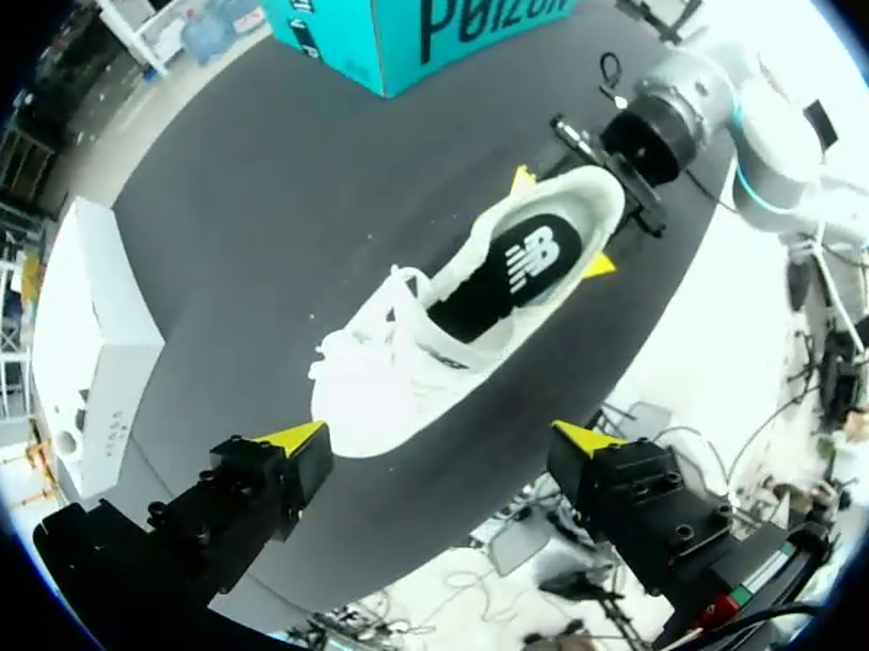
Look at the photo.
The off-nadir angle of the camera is 1°.
